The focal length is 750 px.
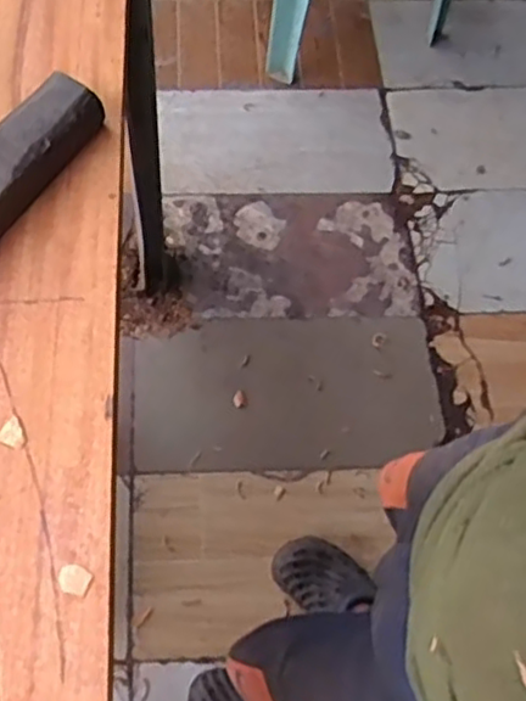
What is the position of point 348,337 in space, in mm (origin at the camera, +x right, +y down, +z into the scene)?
(170, -32, 1546)

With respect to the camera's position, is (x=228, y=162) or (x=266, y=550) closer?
(x=266, y=550)

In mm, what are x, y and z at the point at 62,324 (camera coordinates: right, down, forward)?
(-145, -20, 535)

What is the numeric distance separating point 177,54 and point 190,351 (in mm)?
768

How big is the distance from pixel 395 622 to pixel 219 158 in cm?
126.0

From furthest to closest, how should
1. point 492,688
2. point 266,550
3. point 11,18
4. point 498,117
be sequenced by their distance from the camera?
point 498,117, point 266,550, point 11,18, point 492,688

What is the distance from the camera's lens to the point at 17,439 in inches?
19.82

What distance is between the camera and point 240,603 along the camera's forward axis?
136.1 centimetres

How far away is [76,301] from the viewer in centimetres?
54.1

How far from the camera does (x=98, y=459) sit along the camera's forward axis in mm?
505

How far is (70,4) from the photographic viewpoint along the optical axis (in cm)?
64.8

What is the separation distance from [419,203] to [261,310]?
46.3 centimetres

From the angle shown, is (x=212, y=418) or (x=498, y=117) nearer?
(x=212, y=418)

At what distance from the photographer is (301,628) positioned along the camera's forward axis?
859 mm

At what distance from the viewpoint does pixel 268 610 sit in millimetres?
1360

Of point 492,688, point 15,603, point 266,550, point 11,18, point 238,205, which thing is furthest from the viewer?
point 238,205

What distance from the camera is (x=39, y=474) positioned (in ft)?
1.633

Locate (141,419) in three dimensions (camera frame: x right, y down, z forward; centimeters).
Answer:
(-23.4, 12.7, 145.5)

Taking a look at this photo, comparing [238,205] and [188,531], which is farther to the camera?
[238,205]

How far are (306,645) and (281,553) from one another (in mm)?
540

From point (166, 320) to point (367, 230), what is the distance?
488 mm

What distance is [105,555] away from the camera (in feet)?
1.588

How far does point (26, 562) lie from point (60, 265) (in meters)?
0.207
